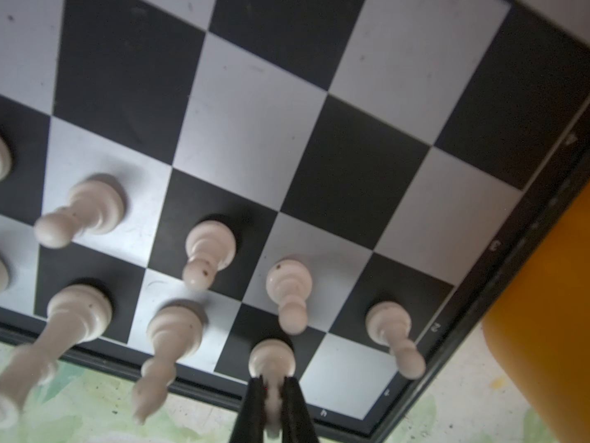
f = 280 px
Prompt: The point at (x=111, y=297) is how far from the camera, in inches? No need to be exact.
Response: 4 inches.

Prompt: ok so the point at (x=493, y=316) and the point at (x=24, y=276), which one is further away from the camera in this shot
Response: The point at (x=493, y=316).

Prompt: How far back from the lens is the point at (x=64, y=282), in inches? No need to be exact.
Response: 4 inches.

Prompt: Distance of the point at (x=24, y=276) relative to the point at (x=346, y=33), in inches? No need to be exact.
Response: 5 inches.

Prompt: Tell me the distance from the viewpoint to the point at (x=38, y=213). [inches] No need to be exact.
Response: 3 inches.

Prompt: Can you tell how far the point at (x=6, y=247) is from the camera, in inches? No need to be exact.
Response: 3 inches.

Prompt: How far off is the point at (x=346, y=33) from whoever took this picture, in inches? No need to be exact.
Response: 3 inches.

